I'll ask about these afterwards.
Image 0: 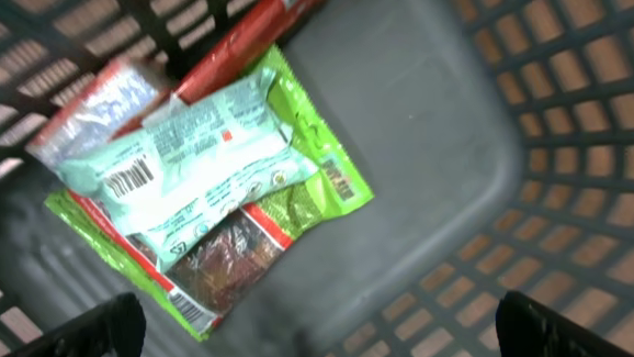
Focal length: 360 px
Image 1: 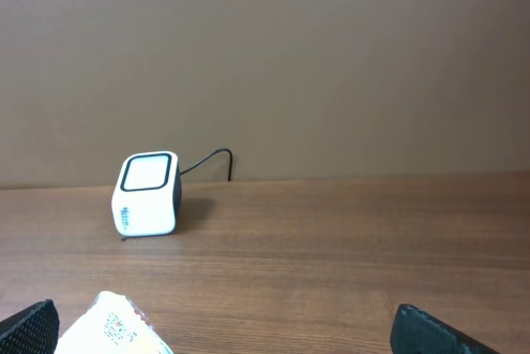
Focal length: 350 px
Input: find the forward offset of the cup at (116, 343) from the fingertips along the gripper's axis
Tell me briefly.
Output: Roughly 9.5 cm ahead of the tips.
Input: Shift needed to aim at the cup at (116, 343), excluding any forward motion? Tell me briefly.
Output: Move the gripper 7.3 cm left and 11.6 cm down.
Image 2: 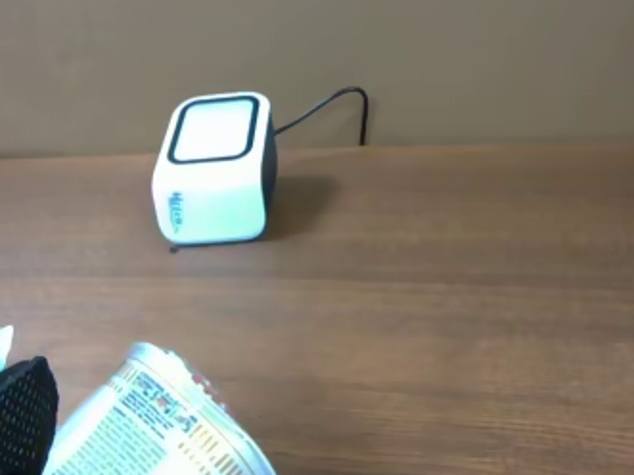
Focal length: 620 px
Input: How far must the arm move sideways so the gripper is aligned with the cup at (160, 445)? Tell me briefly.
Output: Probably 7.2 cm left.
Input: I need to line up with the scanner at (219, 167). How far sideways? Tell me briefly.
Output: From here, 10.9 cm left.
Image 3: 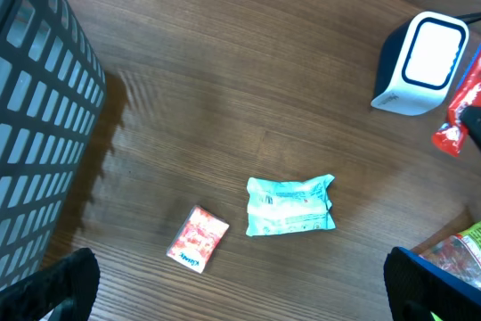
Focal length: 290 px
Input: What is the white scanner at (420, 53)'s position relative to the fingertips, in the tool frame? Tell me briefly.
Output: Should be 23.8 cm right, 3.3 cm up and 33.8 cm forward.
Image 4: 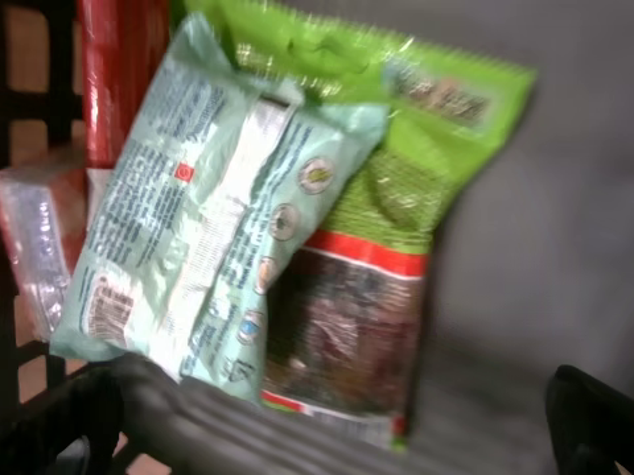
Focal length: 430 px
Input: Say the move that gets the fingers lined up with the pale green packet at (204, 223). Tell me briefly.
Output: 4.4 cm left and 1.3 cm up, roughly.
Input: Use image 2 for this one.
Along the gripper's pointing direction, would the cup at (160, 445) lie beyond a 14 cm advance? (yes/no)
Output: No.
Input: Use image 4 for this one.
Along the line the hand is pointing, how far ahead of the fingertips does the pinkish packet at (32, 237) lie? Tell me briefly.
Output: Roughly 6.4 cm.
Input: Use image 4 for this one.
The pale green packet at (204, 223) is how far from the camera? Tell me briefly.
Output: Estimated at 14.4 cm.
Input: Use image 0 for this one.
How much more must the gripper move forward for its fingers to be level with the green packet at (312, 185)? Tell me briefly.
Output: Approximately 16.0 cm.
